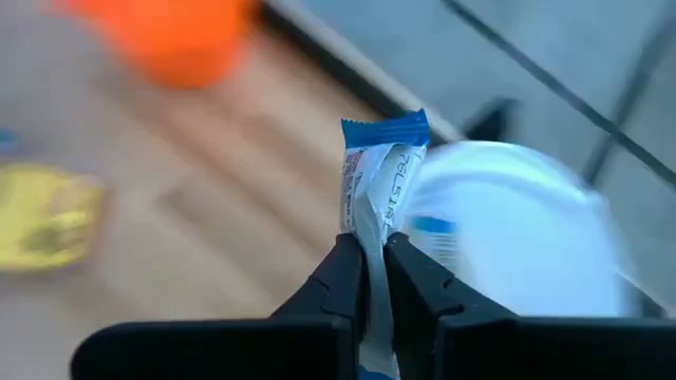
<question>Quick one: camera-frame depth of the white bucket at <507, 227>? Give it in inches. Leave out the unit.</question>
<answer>9.4</answer>
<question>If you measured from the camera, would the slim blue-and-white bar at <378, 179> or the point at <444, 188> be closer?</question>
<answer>slim blue-and-white bar at <378, 179></answer>
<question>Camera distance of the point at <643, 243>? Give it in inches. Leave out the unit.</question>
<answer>57.2</answer>
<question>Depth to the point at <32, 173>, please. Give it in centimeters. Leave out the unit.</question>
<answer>23.0</answer>
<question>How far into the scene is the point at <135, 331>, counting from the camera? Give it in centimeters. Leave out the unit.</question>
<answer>3.4</answer>
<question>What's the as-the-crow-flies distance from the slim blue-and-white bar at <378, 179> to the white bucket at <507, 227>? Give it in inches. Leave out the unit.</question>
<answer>6.9</answer>
